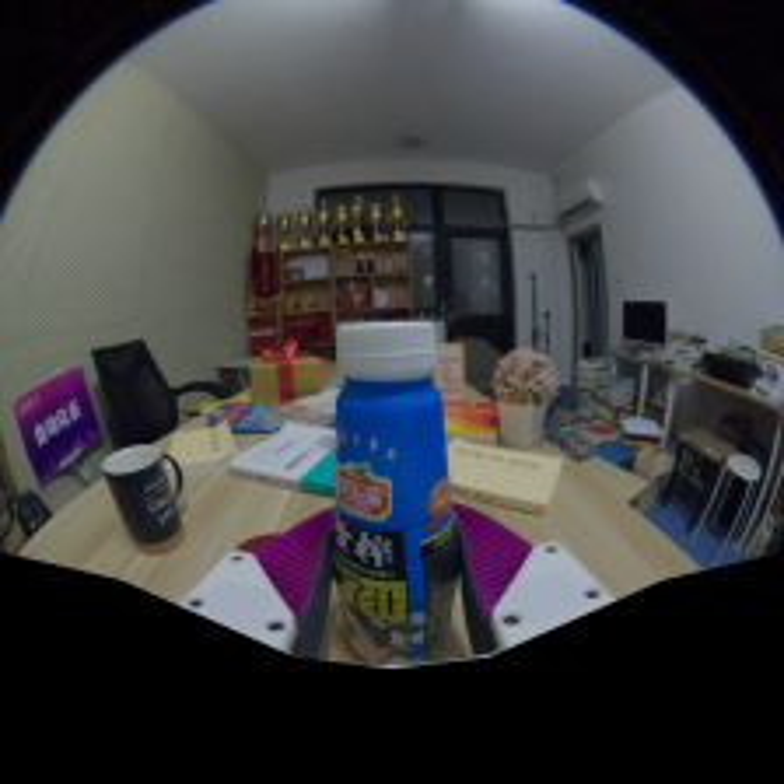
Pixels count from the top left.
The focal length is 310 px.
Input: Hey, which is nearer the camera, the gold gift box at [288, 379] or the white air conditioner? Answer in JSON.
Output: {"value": "gold gift box"}
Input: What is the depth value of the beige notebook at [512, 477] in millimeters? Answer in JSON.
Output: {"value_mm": 376}
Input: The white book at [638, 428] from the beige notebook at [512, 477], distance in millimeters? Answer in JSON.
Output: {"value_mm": 1727}
